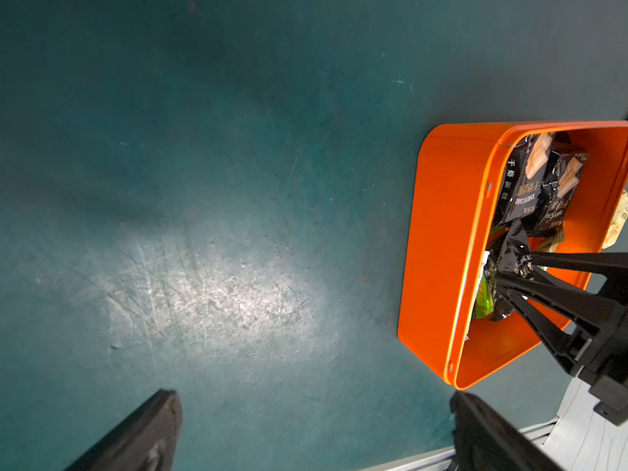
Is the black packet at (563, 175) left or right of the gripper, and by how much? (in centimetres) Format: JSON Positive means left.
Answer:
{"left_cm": -20.4}
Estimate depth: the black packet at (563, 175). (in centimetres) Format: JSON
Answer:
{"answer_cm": 23.7}
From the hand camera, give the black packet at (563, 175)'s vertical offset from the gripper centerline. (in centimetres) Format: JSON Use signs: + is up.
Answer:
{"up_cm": 3.3}
